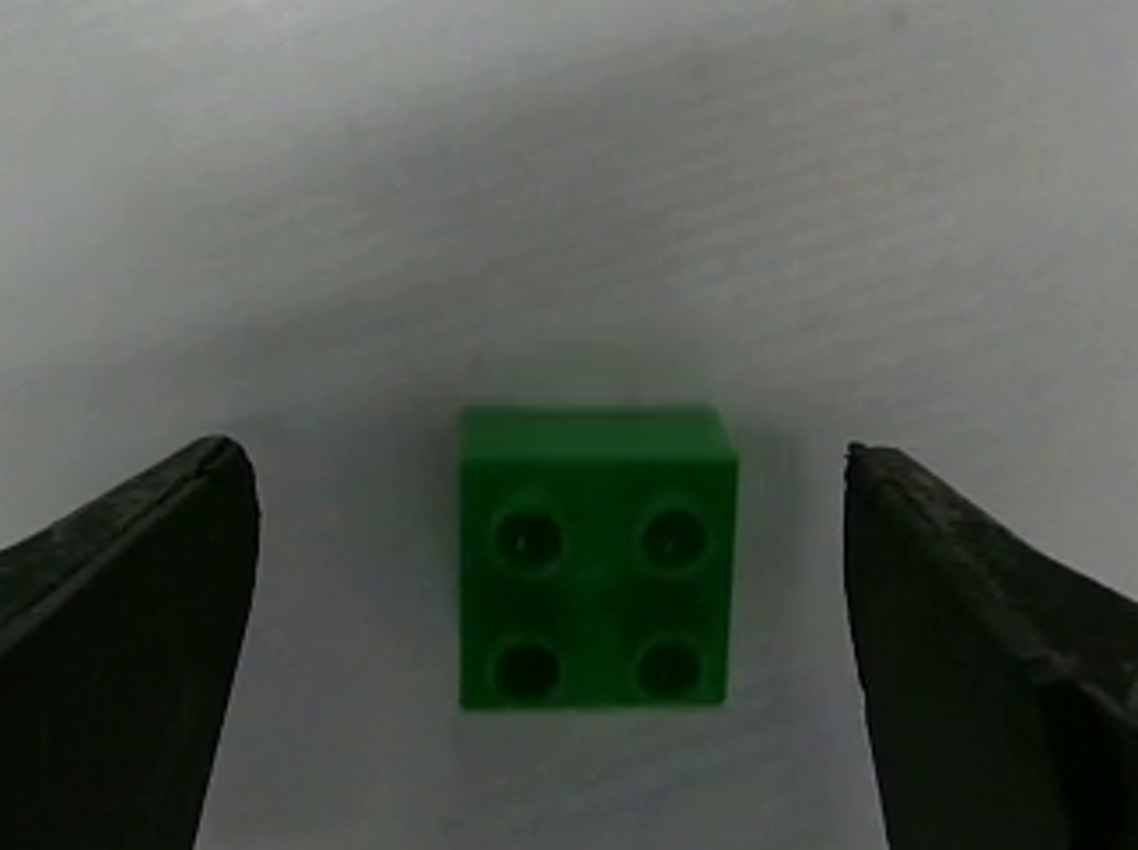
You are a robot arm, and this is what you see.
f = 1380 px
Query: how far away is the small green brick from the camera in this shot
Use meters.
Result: 0.154 m
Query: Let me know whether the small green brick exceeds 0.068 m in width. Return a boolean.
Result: false
